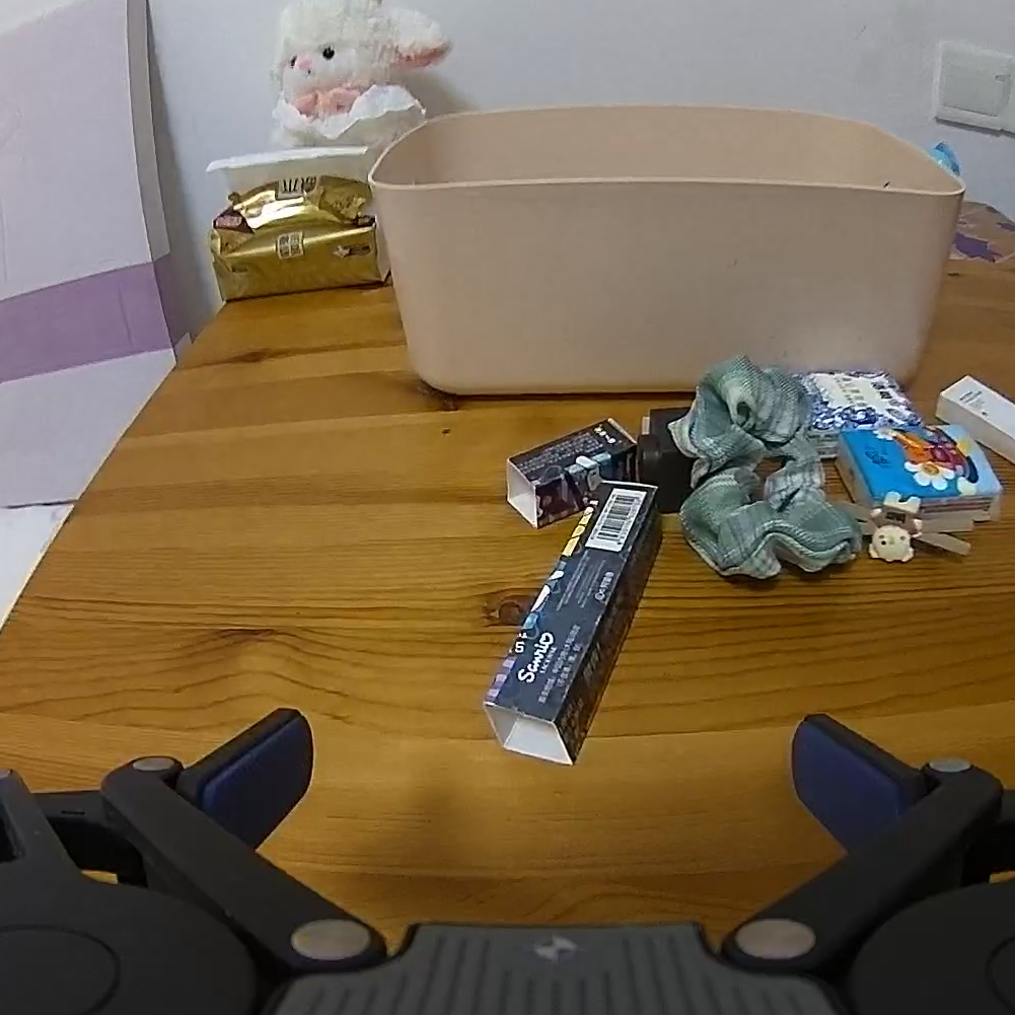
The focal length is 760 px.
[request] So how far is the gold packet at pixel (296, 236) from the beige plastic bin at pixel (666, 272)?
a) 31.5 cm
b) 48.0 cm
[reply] a)
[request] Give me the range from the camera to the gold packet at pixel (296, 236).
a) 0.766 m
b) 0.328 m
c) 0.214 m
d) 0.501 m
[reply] d)
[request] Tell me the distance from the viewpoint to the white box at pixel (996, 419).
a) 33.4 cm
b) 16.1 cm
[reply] a)
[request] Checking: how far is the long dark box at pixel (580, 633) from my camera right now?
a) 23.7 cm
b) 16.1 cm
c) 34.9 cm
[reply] a)
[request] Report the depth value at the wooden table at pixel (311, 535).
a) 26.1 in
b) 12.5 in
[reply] b)
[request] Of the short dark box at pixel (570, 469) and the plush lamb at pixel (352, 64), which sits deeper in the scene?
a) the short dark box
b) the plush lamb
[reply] b)
